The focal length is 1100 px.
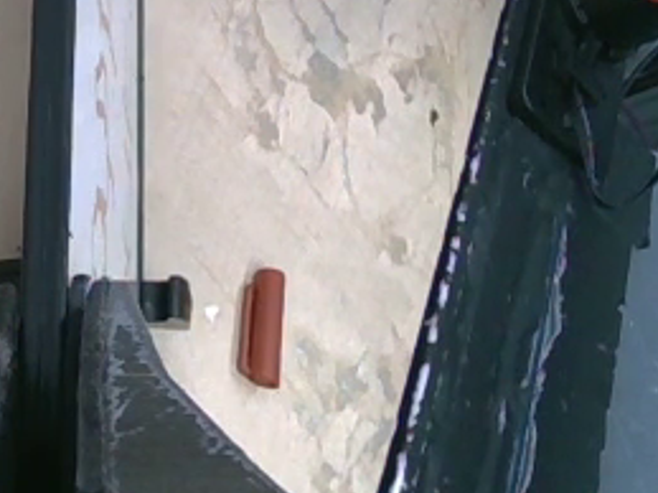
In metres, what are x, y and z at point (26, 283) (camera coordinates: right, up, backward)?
(-0.035, -0.004, -0.124)

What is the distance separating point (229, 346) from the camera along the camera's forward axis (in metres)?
0.39

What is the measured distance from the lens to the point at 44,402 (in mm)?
112

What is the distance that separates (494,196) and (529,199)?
0.99 inches

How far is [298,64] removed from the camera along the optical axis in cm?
45.1

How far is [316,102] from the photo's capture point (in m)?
0.45

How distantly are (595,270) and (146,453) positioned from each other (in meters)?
0.49

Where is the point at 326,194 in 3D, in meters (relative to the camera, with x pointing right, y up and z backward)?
(-0.003, 0.021, -0.446)

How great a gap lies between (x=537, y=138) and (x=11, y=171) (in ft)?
0.97

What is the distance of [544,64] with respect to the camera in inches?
22.43

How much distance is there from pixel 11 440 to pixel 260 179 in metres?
0.34

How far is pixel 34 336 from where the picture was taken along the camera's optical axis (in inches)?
4.61

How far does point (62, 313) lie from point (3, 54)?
24.7 cm

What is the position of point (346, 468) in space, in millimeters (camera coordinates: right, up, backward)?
(4, -81, -422)

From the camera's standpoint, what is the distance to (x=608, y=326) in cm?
55.6

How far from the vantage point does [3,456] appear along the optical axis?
8.6cm

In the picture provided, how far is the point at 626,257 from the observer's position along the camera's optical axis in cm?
58.1

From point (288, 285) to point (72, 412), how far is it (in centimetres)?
31.2
